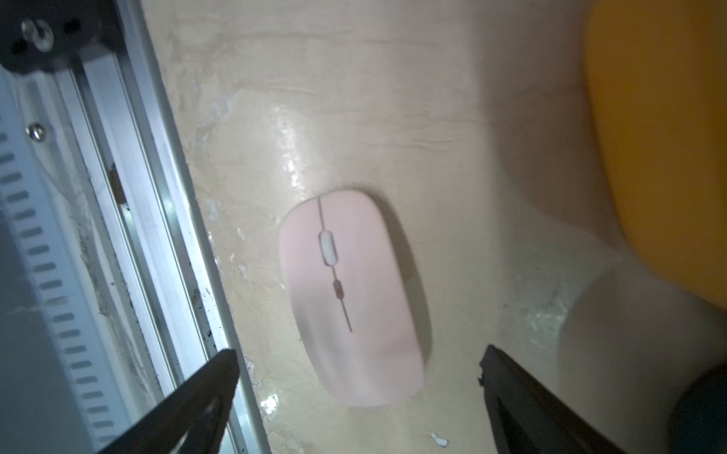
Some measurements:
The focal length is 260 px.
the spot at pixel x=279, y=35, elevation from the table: 0 millimeters.
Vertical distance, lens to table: 135 millimeters.
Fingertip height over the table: 49 millimeters.
